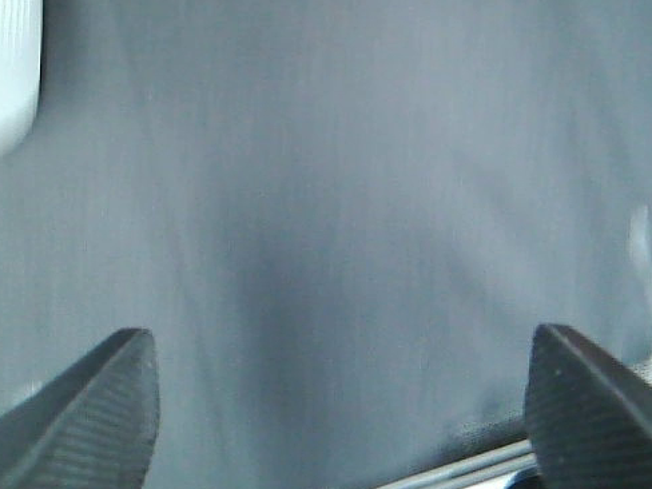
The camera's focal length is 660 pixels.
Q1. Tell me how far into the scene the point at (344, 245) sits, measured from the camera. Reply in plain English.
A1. About 415 millimetres from the camera.

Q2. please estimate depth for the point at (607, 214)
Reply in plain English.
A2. Around 434 millimetres.

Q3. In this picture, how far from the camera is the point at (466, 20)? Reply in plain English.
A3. That's 445 millimetres.

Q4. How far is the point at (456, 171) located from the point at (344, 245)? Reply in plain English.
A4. My estimate is 91 millimetres.

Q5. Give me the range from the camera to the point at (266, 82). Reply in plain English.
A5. I'd estimate 425 millimetres.

